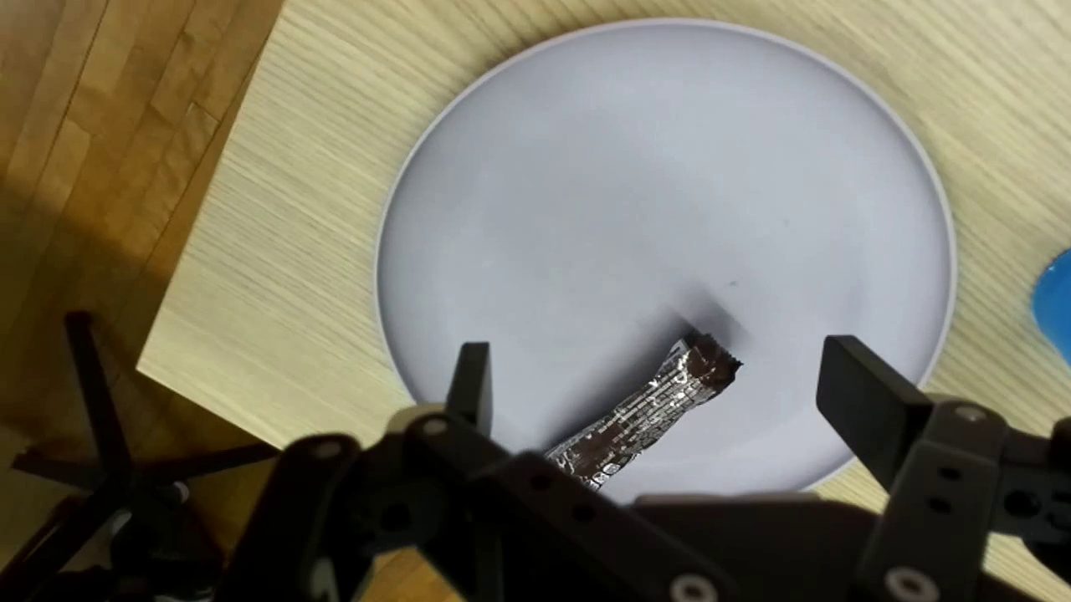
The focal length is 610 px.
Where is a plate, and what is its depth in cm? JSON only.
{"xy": [585, 208], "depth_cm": 28.1}
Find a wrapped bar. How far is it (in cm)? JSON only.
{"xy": [637, 422], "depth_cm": 30.0}
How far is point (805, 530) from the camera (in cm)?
8.7
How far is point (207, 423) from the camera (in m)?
1.40
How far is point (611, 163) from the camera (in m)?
0.27
